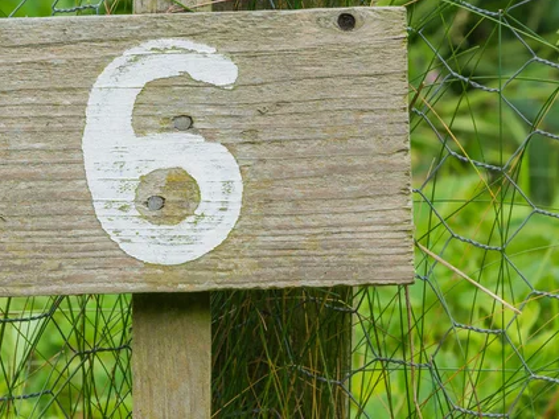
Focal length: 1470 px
Seen from the camera, the white painted number 6 seen at x=159, y=151 lies at a depth of 82.1 centimetres.
The z-distance from the camera to the weathered wood plank seen at x=267, y=123 is 82.2 centimetres.
Point x=19, y=57 has a depth from the camera of 82.7 centimetres.
The real-world distance between the weathered wood plank seen at x=267, y=123 and point x=83, y=159 is approximately 10.5 centimetres.
The range from the camera to point x=83, y=159 is 82.4 centimetres.
